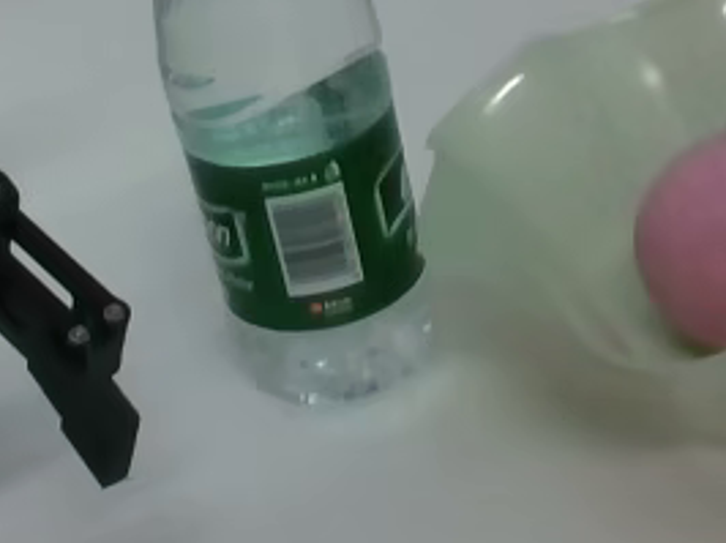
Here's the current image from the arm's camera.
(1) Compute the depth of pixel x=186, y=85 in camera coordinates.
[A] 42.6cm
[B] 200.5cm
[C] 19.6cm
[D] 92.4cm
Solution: [A] 42.6cm
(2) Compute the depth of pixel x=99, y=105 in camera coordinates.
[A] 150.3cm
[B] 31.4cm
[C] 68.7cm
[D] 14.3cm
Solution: [C] 68.7cm
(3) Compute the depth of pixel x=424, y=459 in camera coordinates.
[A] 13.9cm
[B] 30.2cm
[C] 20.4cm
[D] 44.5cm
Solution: [D] 44.5cm
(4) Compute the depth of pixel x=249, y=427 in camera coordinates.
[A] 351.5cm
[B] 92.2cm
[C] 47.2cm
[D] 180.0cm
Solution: [C] 47.2cm
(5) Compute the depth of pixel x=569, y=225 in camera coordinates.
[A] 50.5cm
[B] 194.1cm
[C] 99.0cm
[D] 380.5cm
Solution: [A] 50.5cm
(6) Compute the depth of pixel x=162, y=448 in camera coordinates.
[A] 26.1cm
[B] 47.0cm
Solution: [B] 47.0cm
